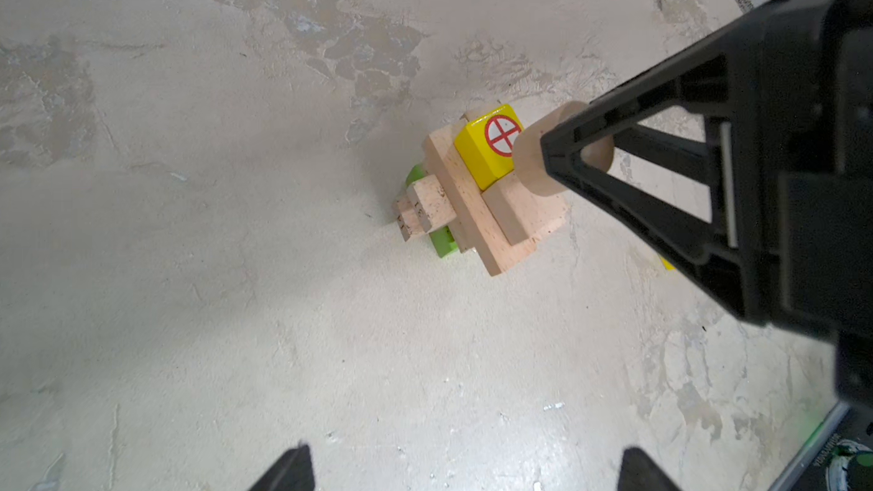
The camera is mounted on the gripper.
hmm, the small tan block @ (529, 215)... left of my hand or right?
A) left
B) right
B) right
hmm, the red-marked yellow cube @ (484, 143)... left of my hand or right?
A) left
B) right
B) right
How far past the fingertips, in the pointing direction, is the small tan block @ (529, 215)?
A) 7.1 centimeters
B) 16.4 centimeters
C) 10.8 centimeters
C) 10.8 centimeters
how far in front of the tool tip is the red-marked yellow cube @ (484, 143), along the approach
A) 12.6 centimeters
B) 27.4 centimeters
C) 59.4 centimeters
A) 12.6 centimeters
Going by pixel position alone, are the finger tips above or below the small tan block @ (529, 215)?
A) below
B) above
A) below
